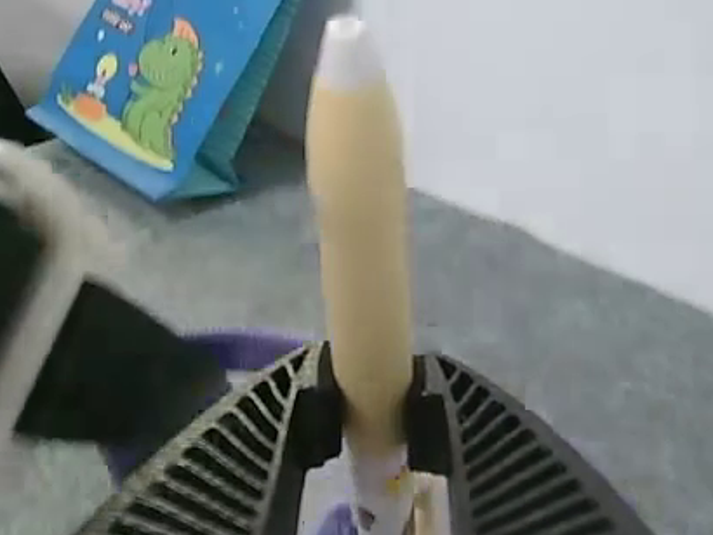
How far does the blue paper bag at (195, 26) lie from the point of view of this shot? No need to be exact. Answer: Approximately 0.60 m.
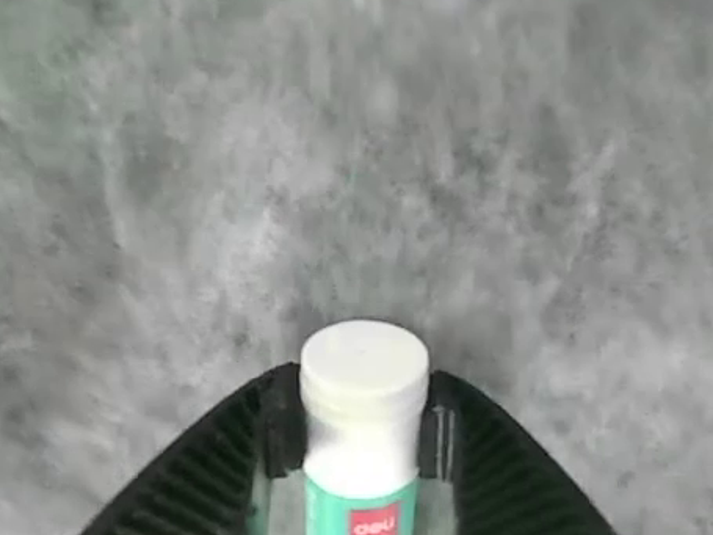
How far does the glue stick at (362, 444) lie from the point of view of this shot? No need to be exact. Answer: Approximately 0.11 m.
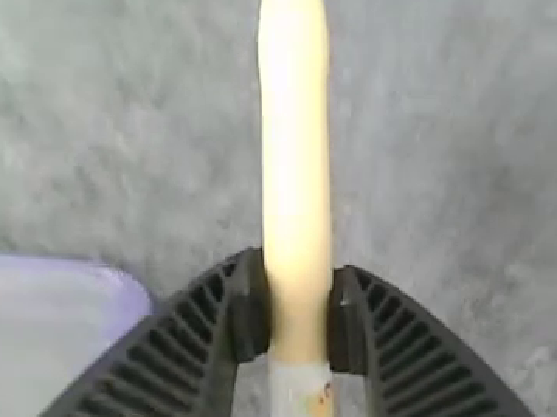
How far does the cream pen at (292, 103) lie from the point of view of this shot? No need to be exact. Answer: Approximately 0.11 m.
